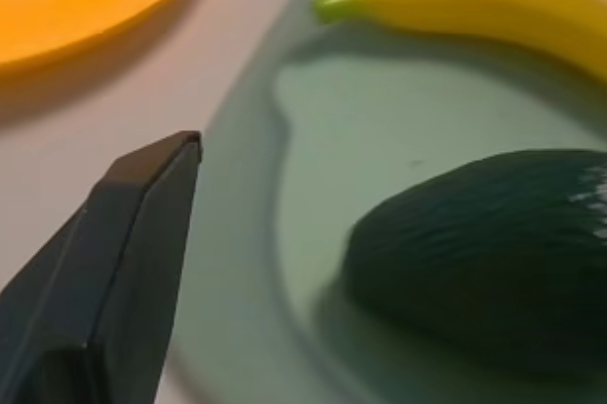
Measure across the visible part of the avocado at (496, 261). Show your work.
Physical span ≈ 5.0 cm
Edge pixels: (482, 160), (513, 373)
Apparent span = sqrt((513 - 482)^2 + (373 - 160)^2) = 215 px
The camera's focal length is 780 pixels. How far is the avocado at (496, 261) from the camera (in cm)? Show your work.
Distance = focal length * physical span / apparent span = 780 * 5.0 / 215 = 18.1 cm
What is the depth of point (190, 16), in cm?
29.3
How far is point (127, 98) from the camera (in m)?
0.268
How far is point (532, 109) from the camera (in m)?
0.266
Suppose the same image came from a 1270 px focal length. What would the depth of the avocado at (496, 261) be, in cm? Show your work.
Distance = focal length * physical span / apparent span = 1270 * 5.0 / 215 = 29.5 cm
